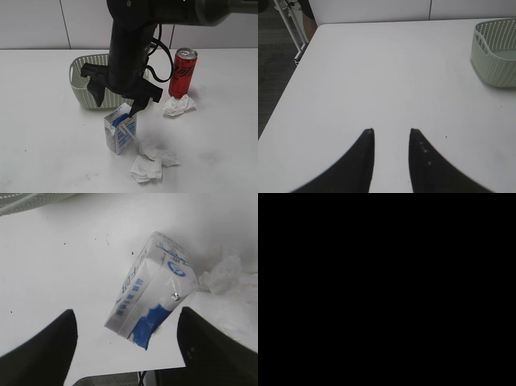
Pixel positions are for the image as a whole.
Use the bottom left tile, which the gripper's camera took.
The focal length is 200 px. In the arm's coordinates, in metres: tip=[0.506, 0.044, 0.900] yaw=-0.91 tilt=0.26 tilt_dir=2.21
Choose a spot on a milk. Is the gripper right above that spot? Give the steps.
Milk: at (153, 289)
Spot straight below the gripper: (133, 309)
Offset right in the image ≈ 0.013 m
Offset up in the image ≈ 0.017 m
Image right, in the arm's axes = (cos(yaw), sin(yaw)) = (cos(-0.91), sin(-0.91)) = (0.614, -0.790)
Image up, in the arm's axes = (-sin(yaw), cos(yaw)) = (0.790, 0.614)
Move = offset right × image right + offset up × image up = 0.013 × (0.614, -0.790) + 0.017 × (0.790, 0.614) = (0.021, 0.000) m
Target = tip + move = (0.506, 0.044) + (0.021, 0.000) = (0.527, 0.044) m
Distance to move = √(0.021² + 0.000²) = 0.021 m
Lined up (within 0.02 m)? 0.021 ≥ 0.02, so no
